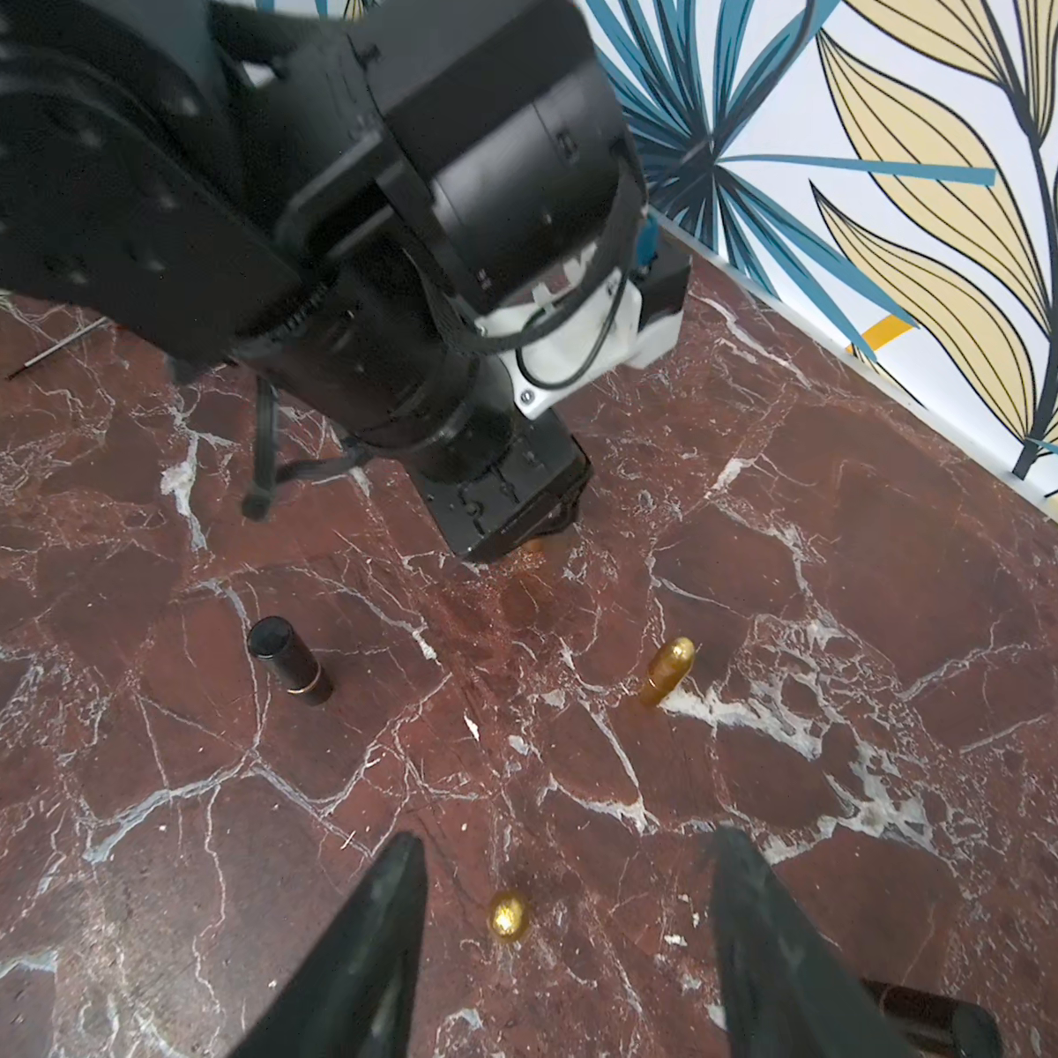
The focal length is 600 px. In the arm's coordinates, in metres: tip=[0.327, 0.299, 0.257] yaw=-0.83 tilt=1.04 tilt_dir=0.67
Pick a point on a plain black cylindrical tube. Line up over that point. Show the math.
Plain black cylindrical tube: at (277, 648)
Where the gripper would land: (513, 902)
Gap right in the picture: about -0.112 m
Gap up in the picture: about 0.089 m
Picture right, in the arm's axes = (cos(yaw), sin(yaw)) = (cos(-0.83), sin(-0.83)) = (0.675, -0.738)
Picture up, in the arm's axes = (-sin(yaw), cos(yaw)) = (0.738, 0.675)
Move = gap right * picture right + gap up * picture up = -0.112 * (0.675, -0.738) + 0.089 * (0.738, 0.675) = (-0.010, 0.143) m
Goal = tip + move = (0.327, 0.299) + (-0.010, 0.143) = (0.317, 0.442) m
Length of the move = sqrt((-0.010)^2 + 0.143^2) = 0.143 m
Lined up to begin with (within 0.02 m)? 0.143 >= 0.02, so no
